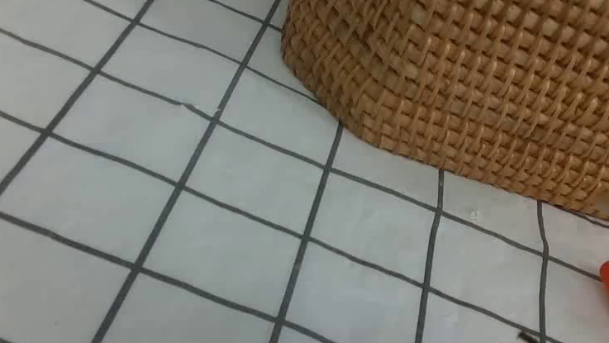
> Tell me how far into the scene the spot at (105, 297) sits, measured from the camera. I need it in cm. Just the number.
22.1
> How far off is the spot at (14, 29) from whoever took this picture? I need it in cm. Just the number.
29.1
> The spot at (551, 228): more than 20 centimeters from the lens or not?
yes
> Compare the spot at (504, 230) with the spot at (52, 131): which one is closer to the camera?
spot at (52, 131)
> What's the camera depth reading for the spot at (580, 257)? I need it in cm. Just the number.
31.4
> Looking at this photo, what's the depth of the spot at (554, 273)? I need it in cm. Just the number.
30.1
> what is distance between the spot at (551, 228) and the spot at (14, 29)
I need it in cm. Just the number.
23.3
